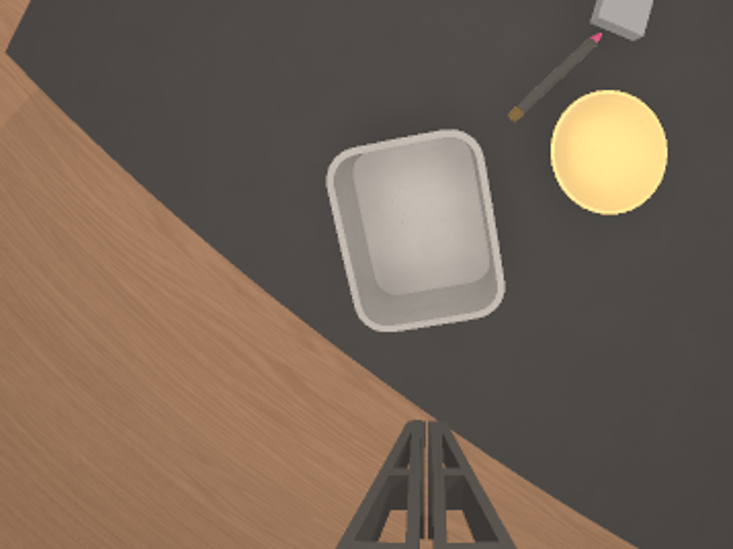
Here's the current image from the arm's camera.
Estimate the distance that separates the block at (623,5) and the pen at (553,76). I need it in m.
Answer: about 0.092 m
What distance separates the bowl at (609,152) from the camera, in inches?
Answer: about 16.0 in
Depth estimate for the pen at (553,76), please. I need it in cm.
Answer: about 39.0 cm
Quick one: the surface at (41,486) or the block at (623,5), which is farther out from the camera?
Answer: the surface at (41,486)
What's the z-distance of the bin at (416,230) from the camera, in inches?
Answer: about 17.9 in
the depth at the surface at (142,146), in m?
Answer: about 0.478 m
